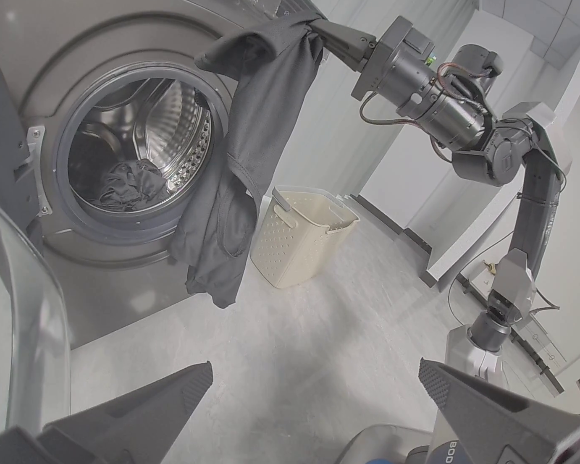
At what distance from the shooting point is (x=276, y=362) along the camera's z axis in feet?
2.07

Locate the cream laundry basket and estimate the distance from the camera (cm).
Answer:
(303, 235), 74.5 cm

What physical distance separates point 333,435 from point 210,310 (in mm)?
563

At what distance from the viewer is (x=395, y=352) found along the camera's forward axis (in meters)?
0.86

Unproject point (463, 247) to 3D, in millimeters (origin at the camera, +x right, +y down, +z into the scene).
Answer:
(1365, 99, 1409)

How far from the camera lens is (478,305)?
183.9 centimetres

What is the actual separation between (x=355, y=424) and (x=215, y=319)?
0.58 meters

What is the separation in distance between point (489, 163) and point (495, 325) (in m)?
0.36

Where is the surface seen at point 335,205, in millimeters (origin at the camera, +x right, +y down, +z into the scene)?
(223, -133, 1058)

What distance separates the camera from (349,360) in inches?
29.11

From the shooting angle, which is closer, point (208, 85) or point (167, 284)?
point (208, 85)

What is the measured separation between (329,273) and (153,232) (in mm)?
916

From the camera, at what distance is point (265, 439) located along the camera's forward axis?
41.9cm

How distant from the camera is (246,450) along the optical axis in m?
0.38

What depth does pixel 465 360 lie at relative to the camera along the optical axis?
12.58 inches

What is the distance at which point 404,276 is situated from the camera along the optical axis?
156.7 cm

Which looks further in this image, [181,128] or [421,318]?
[421,318]

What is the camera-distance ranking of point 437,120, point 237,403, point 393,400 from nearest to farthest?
point 437,120
point 237,403
point 393,400
